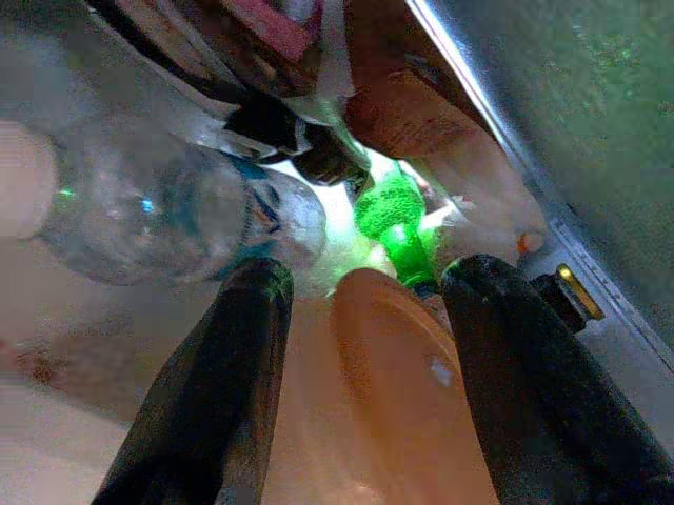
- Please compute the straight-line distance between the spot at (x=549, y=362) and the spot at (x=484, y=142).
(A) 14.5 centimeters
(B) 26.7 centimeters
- (B)
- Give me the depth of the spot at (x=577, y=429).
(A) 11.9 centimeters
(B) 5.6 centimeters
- (B)
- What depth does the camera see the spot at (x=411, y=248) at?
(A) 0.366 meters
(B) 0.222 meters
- (A)
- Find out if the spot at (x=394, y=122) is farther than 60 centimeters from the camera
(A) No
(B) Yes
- (A)
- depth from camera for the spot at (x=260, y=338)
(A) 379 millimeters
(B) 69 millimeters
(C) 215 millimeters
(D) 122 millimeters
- (B)
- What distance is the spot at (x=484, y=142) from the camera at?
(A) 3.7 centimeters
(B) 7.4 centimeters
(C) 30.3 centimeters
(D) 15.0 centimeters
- (C)
